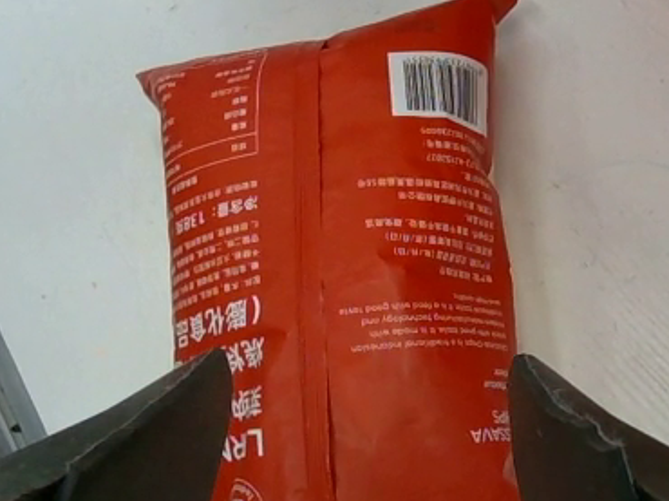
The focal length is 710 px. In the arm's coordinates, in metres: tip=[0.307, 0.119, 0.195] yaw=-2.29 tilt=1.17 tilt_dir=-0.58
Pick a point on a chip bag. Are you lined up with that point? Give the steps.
Chip bag: at (335, 223)
Where the gripper would land, going straight down: (472, 416)
Error right in the picture ~ -0.047 m
Error up in the picture ~ 0.069 m
Picture right, in the arm's axes = (cos(yaw), sin(yaw)) = (cos(-2.29), sin(-2.29)) = (-0.659, -0.752)
Picture up, in the arm's axes = (-sin(yaw), cos(yaw)) = (0.752, -0.659)
Move = error right * picture right + error up * picture up = -0.047 * (-0.659, -0.752) + 0.069 * (0.752, -0.659) = (0.083, -0.010) m
Target = tip + move = (0.307, 0.119) + (0.083, -0.010) = (0.390, 0.109) m
Distance to move = sqrt(0.083**2 + (-0.010)**2) = 0.084 m
Lined up (within 0.02 m)? 0.084 >= 0.02, so no
